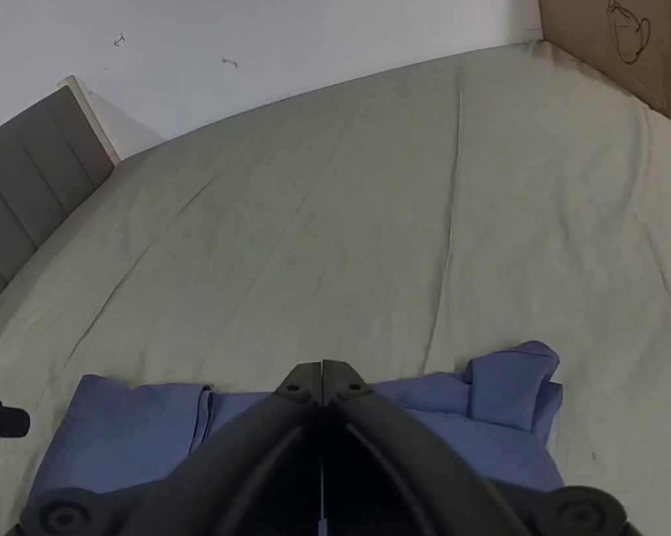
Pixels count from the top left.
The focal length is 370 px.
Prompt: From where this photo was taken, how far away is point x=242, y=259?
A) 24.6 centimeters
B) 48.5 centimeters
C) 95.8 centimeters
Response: B

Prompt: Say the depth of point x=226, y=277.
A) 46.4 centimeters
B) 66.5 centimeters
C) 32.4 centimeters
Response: A

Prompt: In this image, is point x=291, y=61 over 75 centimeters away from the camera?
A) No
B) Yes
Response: B

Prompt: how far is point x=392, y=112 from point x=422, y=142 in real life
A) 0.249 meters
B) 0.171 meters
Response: B

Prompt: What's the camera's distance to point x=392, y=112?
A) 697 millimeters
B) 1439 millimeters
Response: A

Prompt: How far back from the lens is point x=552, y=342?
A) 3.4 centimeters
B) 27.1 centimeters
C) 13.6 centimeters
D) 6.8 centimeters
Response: B

